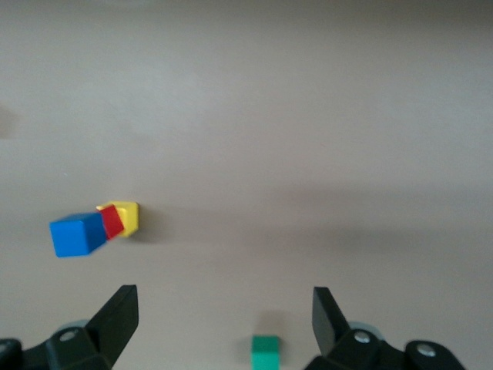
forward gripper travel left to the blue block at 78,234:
0.234 m.
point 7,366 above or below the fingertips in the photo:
Below.
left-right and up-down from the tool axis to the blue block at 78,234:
0.216 m left; 0.032 m down.
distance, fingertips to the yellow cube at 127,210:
0.393 m.
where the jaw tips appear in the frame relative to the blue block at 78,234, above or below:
Below.
